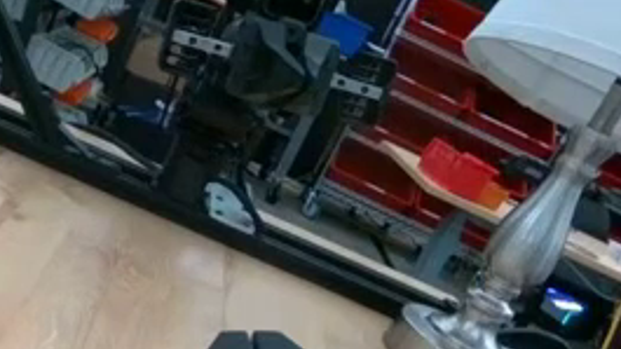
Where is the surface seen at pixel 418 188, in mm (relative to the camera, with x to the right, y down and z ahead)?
(626, 95, 4818)

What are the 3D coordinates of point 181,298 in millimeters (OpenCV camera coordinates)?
(-101, 97, 582)

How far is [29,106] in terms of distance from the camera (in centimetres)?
71.1

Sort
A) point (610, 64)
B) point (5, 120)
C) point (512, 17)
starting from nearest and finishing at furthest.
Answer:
point (610, 64) < point (512, 17) < point (5, 120)

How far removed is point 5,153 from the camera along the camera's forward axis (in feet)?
2.28

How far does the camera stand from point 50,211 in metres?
0.62

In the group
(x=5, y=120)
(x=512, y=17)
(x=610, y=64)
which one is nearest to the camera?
(x=610, y=64)

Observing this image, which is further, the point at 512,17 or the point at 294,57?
the point at 512,17

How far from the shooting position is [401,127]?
4314mm

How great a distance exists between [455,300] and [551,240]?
0.23 m

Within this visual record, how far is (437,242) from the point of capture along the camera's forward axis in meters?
3.02

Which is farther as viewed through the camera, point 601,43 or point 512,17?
point 512,17

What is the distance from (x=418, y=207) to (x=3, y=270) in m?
4.46

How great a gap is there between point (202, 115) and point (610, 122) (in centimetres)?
34.4

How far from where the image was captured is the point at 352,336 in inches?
27.10

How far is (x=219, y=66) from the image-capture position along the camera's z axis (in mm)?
600

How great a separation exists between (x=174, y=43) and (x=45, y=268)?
0.20 meters

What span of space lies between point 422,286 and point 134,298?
0.43m

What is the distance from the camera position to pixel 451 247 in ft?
9.86

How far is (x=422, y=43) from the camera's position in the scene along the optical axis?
4.22 metres

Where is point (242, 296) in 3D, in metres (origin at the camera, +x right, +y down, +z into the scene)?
(-0.060, 0.105, 0.650)

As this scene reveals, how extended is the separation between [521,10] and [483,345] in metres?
0.28
